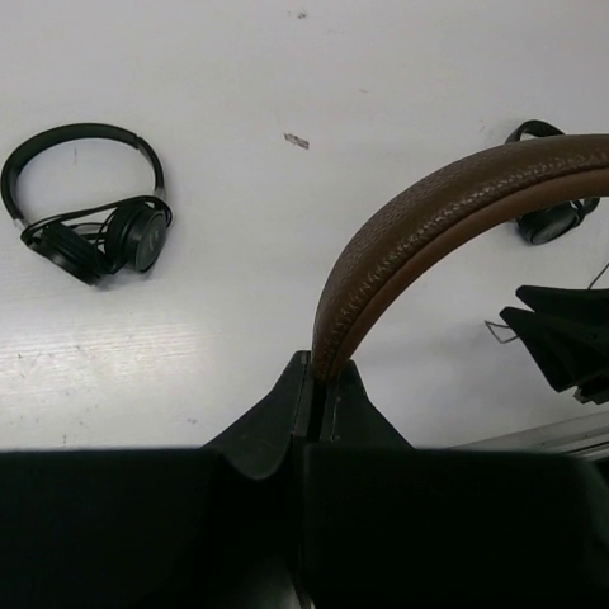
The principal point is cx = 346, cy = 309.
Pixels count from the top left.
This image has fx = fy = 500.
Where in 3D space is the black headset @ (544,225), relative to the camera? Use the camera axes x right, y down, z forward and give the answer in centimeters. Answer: (24.5, -10.4, 61.4)
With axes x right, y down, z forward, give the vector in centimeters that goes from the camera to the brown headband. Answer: (3.3, -2.7, 10.5)
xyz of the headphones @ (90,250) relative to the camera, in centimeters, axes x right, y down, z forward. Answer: (-23.2, -5.3, 44.9)
